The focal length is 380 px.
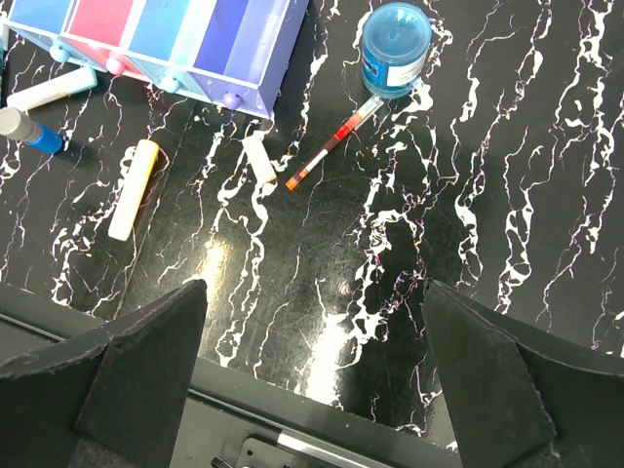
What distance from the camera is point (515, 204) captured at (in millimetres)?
399

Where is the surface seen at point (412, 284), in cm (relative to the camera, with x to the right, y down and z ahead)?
(10.2, 4.8, 40.2)

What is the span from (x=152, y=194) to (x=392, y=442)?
0.38m

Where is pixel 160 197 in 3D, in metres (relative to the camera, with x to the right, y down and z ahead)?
(-0.182, -0.048, 0.445)

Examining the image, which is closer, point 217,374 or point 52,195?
point 217,374

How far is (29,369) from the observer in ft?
0.22

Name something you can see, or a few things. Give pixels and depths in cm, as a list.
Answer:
- red pen (342, 132): 42.4 cm

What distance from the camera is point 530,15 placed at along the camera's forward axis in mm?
422

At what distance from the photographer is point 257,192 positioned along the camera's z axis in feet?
1.42

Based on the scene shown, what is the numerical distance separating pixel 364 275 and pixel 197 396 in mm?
225

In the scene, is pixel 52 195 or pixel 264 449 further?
pixel 52 195

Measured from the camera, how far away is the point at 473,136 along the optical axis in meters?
0.41

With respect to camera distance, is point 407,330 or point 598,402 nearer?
point 598,402

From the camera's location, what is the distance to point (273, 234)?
1.394 feet

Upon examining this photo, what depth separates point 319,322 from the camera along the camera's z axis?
408 millimetres

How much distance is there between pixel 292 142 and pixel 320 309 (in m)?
0.19

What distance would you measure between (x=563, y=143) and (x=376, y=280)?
245mm

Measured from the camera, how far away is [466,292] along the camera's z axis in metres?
0.40
